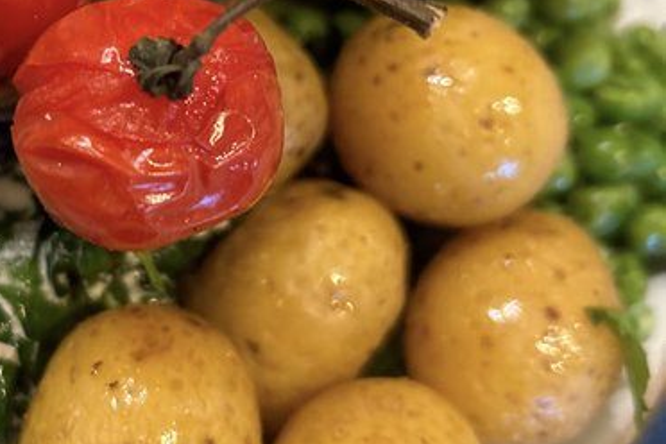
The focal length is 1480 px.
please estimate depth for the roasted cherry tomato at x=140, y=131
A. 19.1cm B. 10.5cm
A. 19.1cm

